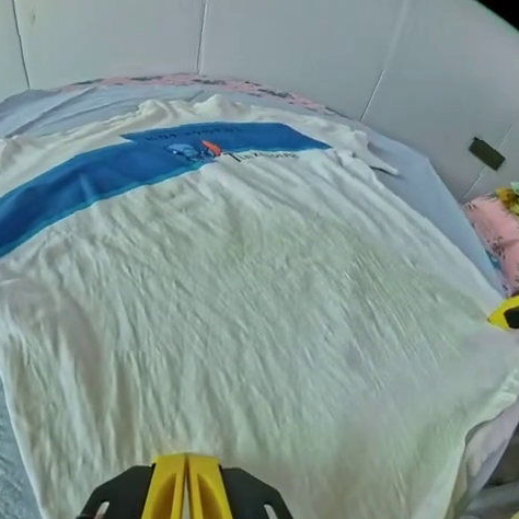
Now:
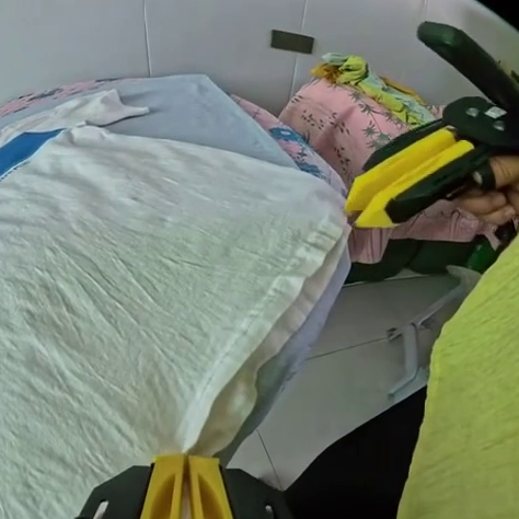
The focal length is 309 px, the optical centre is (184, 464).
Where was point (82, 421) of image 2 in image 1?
[391, 439]
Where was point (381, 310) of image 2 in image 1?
hidden
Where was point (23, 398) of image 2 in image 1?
[342, 389]
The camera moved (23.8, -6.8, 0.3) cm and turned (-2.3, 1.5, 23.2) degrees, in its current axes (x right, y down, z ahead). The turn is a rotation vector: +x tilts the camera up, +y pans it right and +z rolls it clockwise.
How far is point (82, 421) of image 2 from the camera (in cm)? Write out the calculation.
In image 1: (391, 439)
Lens distortion: too large to triangulate
Estimated depth ≈ 24.2 cm
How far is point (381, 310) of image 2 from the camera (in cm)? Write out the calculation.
In image 1: hidden, so can't triangulate
Estimated depth ≈ 130.1 cm
